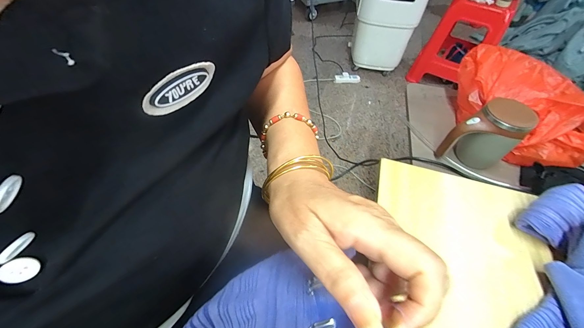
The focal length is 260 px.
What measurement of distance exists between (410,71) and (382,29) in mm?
344

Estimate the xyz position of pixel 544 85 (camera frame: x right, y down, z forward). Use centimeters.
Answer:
(55.7, -17.3, 56.7)

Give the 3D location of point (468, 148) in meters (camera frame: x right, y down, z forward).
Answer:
(0.375, -0.034, 0.545)

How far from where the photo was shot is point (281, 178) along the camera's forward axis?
196mm

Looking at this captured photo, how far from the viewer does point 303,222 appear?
157mm

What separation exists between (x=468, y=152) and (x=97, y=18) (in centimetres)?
64.5

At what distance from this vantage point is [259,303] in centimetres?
16.6

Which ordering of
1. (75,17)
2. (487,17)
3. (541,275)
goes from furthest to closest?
1. (487,17)
2. (541,275)
3. (75,17)

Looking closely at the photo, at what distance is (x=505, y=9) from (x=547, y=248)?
1.518 meters

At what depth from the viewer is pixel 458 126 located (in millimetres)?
524

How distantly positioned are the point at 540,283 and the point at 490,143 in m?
0.332

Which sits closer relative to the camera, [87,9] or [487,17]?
[87,9]

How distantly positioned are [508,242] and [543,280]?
0.136 ft

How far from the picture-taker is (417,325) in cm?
12.4

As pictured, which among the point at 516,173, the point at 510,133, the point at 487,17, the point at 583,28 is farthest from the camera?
the point at 583,28

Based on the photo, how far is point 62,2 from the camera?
7.6cm

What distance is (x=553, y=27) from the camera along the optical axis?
166.1 cm

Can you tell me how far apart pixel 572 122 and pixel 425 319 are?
63.8cm

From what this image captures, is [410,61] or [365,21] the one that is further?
[410,61]

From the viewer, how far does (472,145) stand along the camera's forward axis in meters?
0.533

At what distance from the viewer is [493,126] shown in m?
0.484

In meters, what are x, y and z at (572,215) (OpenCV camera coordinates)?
(0.274, 0.051, 0.251)
